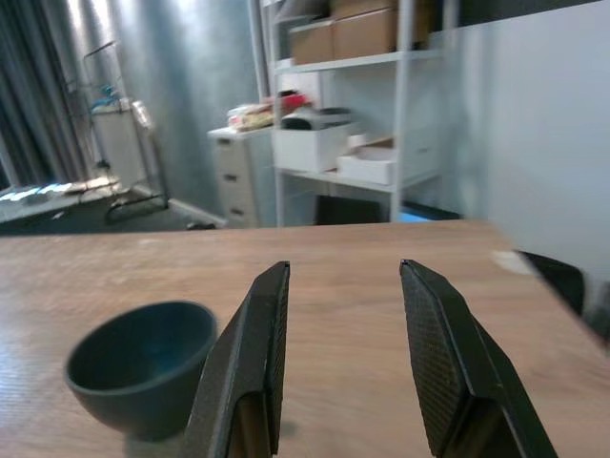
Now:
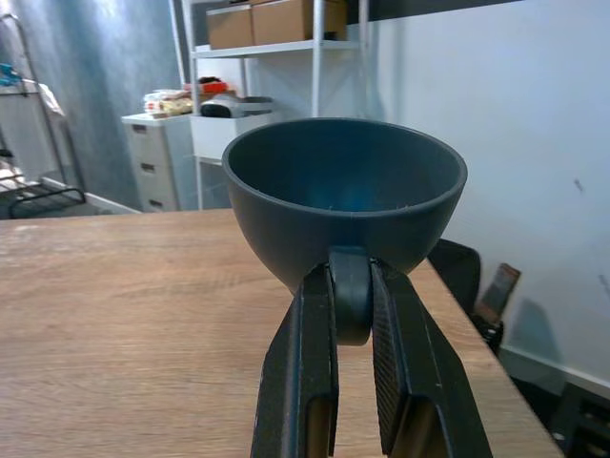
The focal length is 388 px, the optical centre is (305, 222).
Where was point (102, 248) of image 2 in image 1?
[219, 262]
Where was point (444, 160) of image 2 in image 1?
moved
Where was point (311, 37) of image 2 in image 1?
[395, 49]
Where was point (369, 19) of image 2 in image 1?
[456, 25]
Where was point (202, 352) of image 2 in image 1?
[336, 370]
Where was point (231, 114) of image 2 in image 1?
[311, 127]
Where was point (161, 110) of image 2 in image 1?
[244, 124]
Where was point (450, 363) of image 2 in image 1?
on the gripper
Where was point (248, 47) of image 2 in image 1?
[331, 61]
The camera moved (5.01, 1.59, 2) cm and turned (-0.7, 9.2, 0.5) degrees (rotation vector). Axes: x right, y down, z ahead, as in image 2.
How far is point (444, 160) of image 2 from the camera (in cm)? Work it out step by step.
Same point in image 1: it moved, so can't triangulate
Depth ≈ 15.1 cm
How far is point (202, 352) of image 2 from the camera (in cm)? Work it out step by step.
Same point in image 1: (336, 370)
Lens distortion: small
Corrected for the turn = (336, 370) rotated by (0.7, -9.2, -0.5) degrees = (275, 365)
Disparity in x = 275 - 202 = 73 px
Pixels from centre = 275 - 305 = -30 px
Depth = (focal length · move right - pixels from centre · move ahead) / disparity = (388 · 5.01 - (-30) · 2) / 73 = (1943.88 - (-60)) / 73 = 2003.88 / 73 = 27.5 cm
